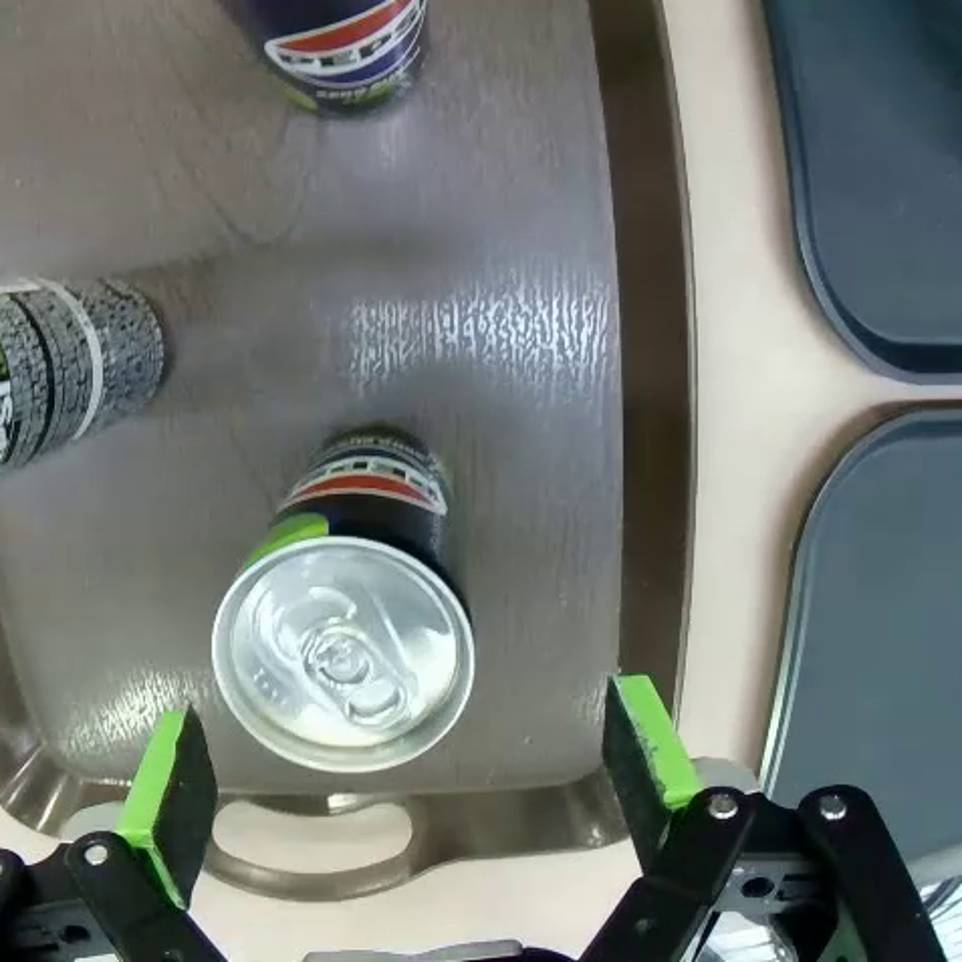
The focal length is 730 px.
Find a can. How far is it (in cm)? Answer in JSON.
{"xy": [343, 650], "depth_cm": 13.8}
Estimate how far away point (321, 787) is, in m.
0.29
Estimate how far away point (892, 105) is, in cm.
19.5
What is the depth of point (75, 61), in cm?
21.0
